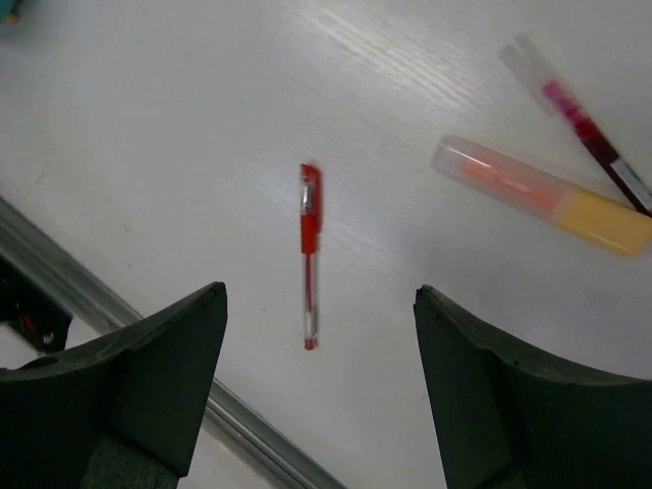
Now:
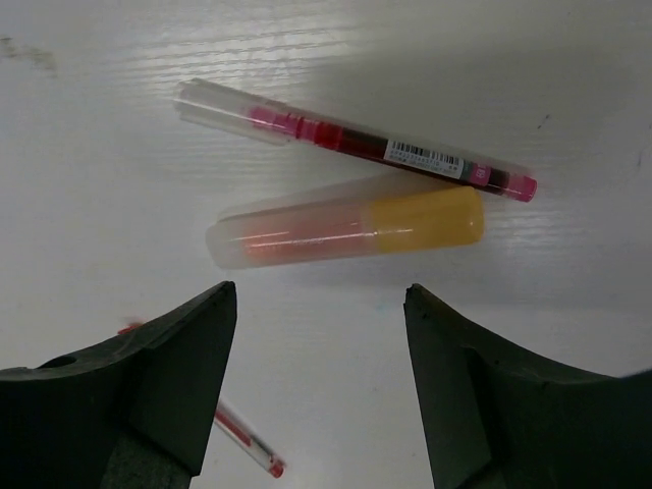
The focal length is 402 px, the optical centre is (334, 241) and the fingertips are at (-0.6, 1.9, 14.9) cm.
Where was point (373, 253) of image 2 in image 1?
[549, 223]
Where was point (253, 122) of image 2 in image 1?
[545, 89]
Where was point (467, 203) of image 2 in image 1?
[641, 229]
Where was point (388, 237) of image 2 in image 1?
[569, 219]
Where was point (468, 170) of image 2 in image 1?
out of view
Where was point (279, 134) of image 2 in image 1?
[555, 108]
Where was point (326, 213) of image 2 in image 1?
[540, 177]
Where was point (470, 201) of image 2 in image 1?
[644, 229]
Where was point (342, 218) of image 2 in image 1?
[548, 188]
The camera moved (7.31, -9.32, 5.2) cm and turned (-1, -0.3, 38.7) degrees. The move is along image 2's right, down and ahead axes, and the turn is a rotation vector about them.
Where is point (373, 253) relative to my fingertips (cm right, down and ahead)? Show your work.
Same point in image 1: (549, 223)
Lens distortion: small
Without the rotation = (549, 223) rotated by (1, 0.3, -38.7) degrees = (491, 84)
Shift in y = 84 - 253 = -169 px
Pixels from centre = 84 - 241 = -157 px
Depth = (focal length · move down - pixels from centre · move ahead) / shift = (402 · (-9.32) - (-157) · 5.2) / (-169) = (-3746.64 - (-816.4)) / (-169) = -2930.24 / (-169) = 17.3 cm
Right of the camera = (x - centre x) · depth / focal length = (373 - 334) · 17.3 / 402 = 1.7 cm
Down from the camera = (y - centre y) · depth / focal length = (253 - 241) · 17.3 / 402 = 0.5 cm
Offset = (right, down, depth) - fingertips = (1.7, 0.5, 17.3) - (-0.6, 1.9, 14.9) = (2.3, -1.4, 2.4) cm
Would the fingertips close on that exact spot? no
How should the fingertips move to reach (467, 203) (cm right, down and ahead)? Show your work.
Same point in image 1: (641, 229)
Lens distortion: small
Without the rotation = (641, 229) rotated by (1, 0.3, -38.7) degrees = (568, 31)
Shift in y = 31 - 203 = -172 px
Pixels from centre = 31 - 241 = -210 px
Depth = (focal length · move down - pixels from centre · move ahead) / shift = (402 · (-9.32) - (-210) · 5.2) / (-172) = (-3746.64 - (-1092)) / (-172) = -2654.64 / (-172) = 15.4 cm
Right of the camera = (x - centre x) · depth / focal length = (467 - 334) · 15.4 / 402 = 5.1 cm
Down from the camera = (y - centre y) · depth / focal length = (203 - 241) · 15.4 / 402 = -1.5 cm
Offset = (right, down, depth) - fingertips = (5.1, -1.5, 15.4) - (-0.6, 1.9, 14.9) = (5.7, -3.4, 0.5) cm
Would the fingertips close on that exact spot? no
